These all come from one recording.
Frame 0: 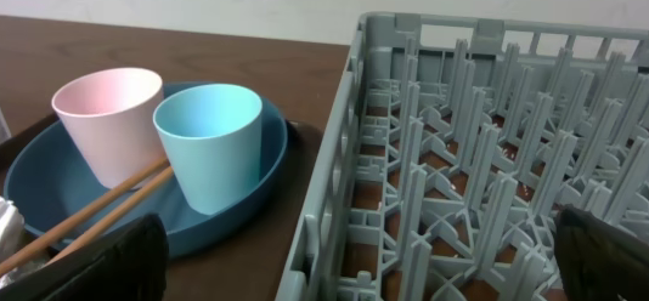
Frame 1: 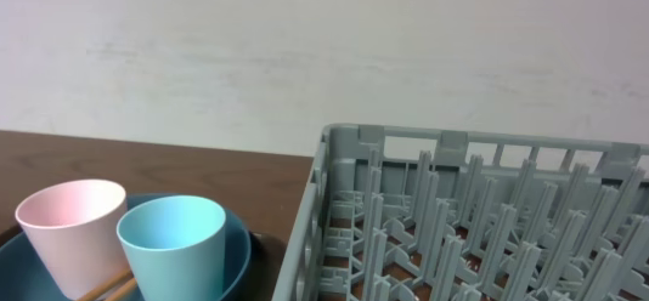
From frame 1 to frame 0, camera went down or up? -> down
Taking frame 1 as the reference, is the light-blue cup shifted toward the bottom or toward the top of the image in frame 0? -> toward the top
